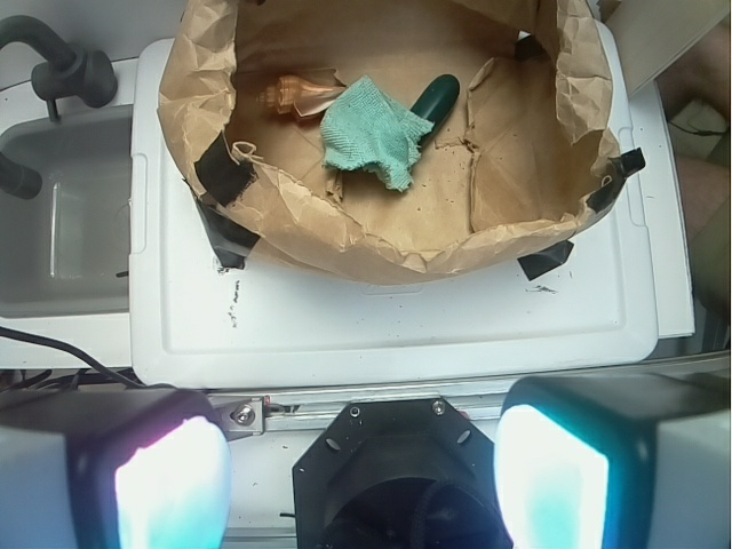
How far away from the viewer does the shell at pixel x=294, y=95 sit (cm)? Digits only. 27.5
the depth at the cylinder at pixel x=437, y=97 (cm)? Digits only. 27.7
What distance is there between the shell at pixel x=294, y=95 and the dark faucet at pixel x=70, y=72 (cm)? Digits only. 19.1
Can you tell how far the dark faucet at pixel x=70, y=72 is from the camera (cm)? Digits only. 28.4
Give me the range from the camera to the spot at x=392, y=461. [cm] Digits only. 22.5
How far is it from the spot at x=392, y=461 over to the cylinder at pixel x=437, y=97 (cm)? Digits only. 25.5
